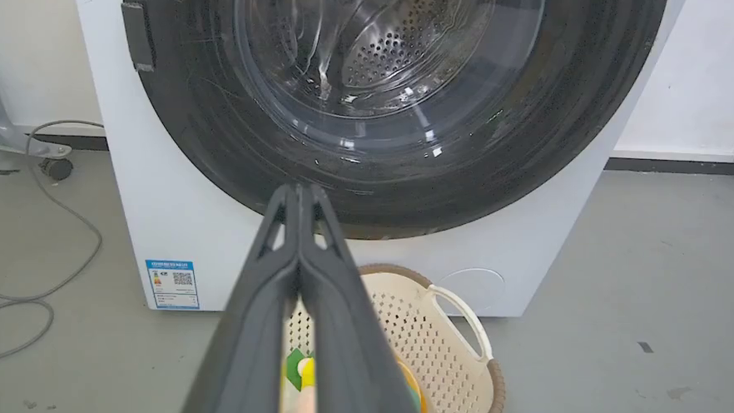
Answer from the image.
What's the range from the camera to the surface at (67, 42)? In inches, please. 32.0 inches
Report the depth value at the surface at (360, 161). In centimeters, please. 49.4 centimeters
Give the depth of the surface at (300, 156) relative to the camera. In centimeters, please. 46.4 centimeters
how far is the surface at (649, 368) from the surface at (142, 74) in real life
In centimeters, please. 84.9 centimeters
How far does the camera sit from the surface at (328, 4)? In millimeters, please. 416 millimeters
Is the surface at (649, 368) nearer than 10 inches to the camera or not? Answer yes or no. no
